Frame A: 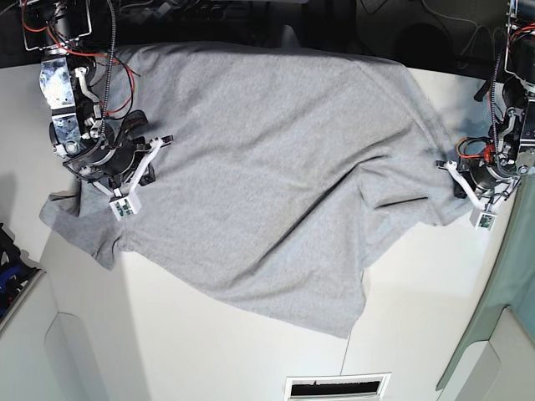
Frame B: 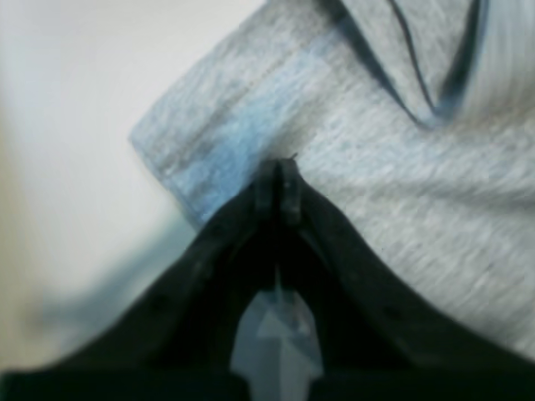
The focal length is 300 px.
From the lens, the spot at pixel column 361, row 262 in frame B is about 7.0 cm away.
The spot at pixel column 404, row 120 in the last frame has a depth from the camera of 12.4 cm.
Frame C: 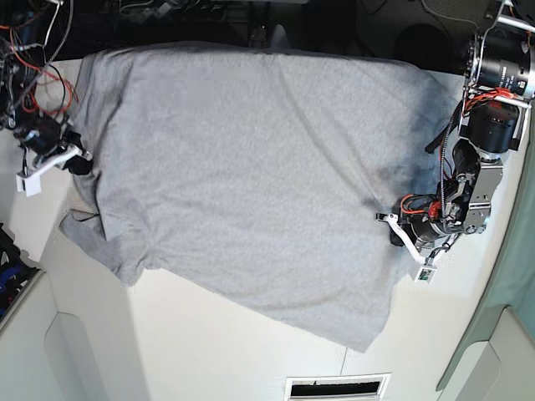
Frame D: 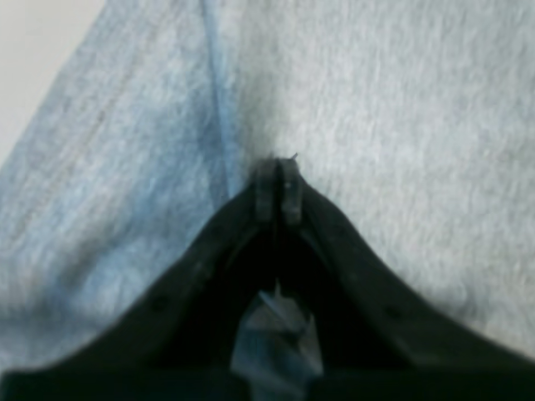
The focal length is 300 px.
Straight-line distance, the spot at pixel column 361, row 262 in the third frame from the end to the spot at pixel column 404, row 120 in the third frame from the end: 8.0 cm.
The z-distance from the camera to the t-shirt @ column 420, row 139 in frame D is 11.8 cm.
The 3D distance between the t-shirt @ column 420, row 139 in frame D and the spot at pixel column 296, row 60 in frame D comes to 5.8 cm.
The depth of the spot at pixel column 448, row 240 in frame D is 11.9 cm.
